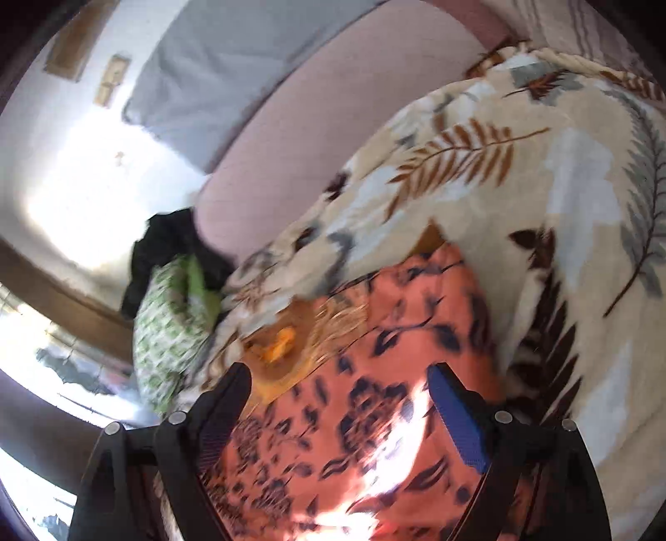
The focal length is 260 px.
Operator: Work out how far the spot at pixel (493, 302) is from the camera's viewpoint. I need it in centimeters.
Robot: 15.5
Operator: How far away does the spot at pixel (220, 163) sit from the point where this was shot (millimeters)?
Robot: 440
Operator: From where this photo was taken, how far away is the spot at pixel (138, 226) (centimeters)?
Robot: 71.3
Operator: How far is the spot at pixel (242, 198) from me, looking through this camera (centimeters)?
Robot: 41.8
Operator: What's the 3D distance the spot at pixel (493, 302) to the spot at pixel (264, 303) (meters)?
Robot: 0.343
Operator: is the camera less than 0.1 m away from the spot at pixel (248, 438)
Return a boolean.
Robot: false
